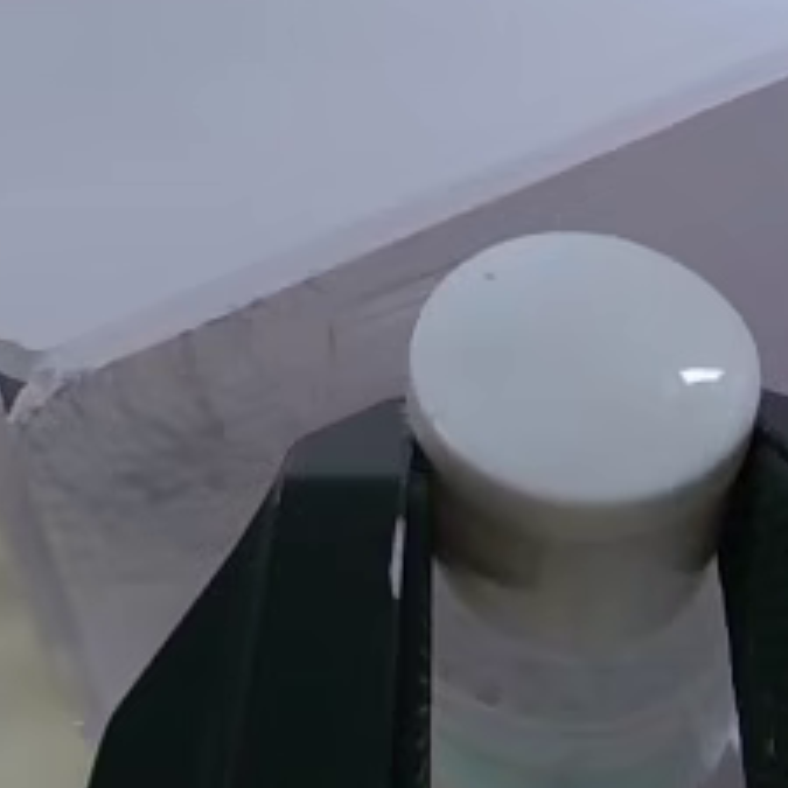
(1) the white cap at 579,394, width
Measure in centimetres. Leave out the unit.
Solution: 2.3
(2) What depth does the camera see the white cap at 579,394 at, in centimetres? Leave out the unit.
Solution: 9.2
